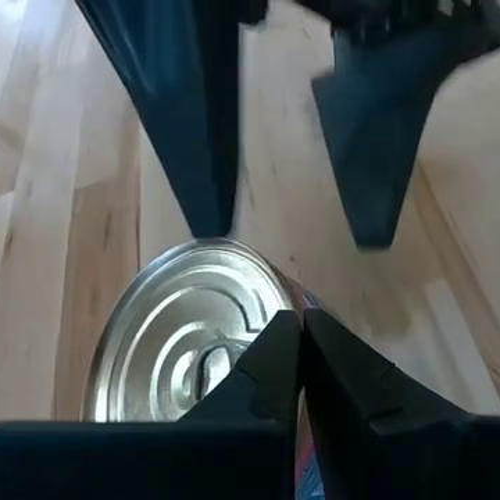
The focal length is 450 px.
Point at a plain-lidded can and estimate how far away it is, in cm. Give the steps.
Position in the image: (207, 293)
Edge pixels: (83, 408), (262, 258)
Size in the image = sqrt((262 - 83)^2 + (408 - 258)^2) = 234 px
Real size ≈ 6.9 cm
Depth = focal length * real size / size in the image = 450 * 6.9 / 234 = 13.3 cm
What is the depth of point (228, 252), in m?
0.131
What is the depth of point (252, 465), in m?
0.035
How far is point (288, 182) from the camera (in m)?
0.225
